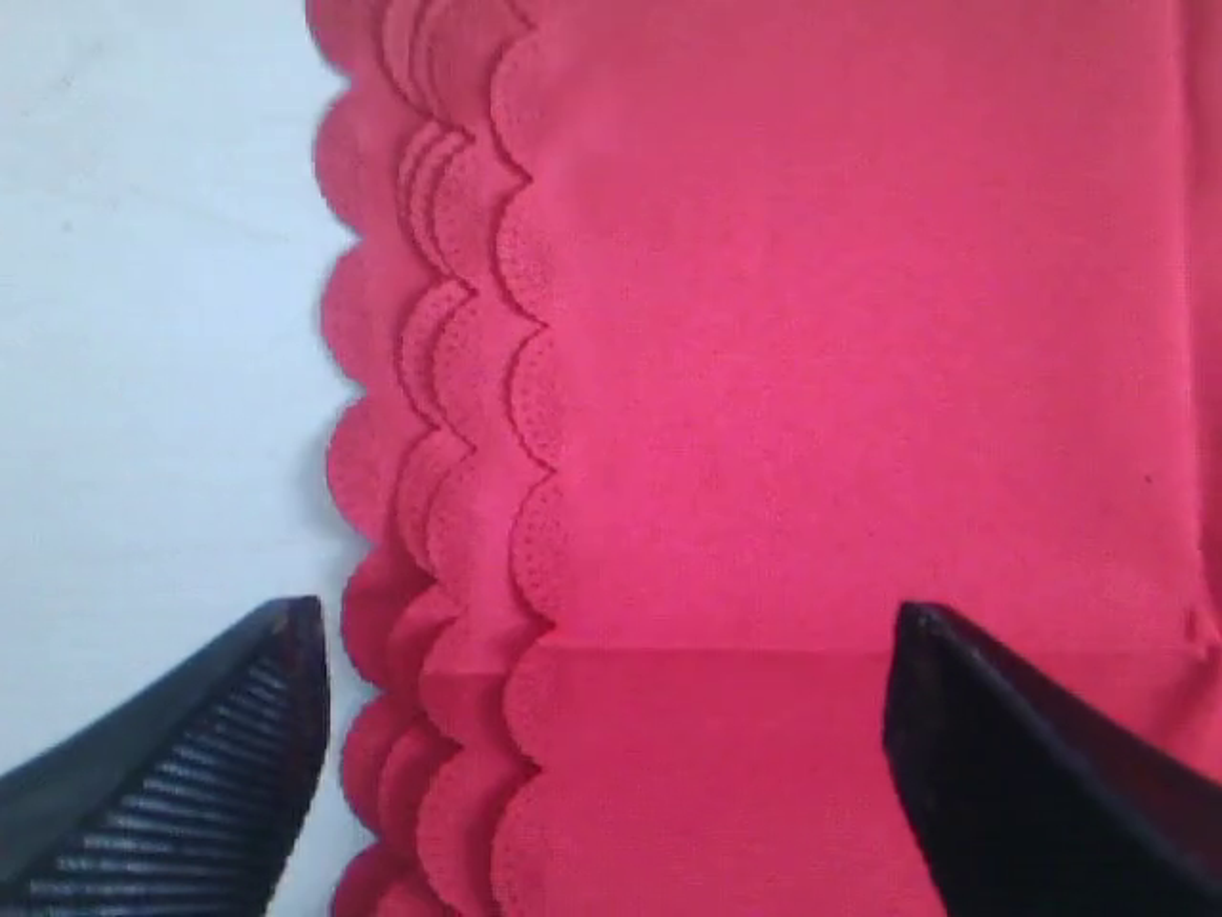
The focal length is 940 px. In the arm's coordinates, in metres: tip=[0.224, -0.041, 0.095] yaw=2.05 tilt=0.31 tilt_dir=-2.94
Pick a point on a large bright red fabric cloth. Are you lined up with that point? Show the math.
Large bright red fabric cloth: pixel (841, 383)
Where the gripper would land: (575, 525)
Error right in the picture ≈ 0.066 m
Error up in the picture ≈ 0.033 m
Picture right, in the arm's axes = (cos(yaw), sin(yaw)) = (cos(2.05), sin(2.05)) = (-0.461, 0.887)
Picture up, in the arm's axes = (-sin(yaw), cos(yaw)) = (-0.887, -0.461)
Move = error right × picture right + error up × picture up = 0.066 × (-0.461, 0.887) + 0.033 × (-0.887, -0.461) = (-0.060, 0.043) m
Target = tip + move = (0.224, -0.041) + (-0.060, 0.043) = (0.164, 0.002) m
Length of the move = √((-0.060)² + 0.043²) = 0.074 m
Lined up (within 0.02 m)? 0.074 ≥ 0.02, so no
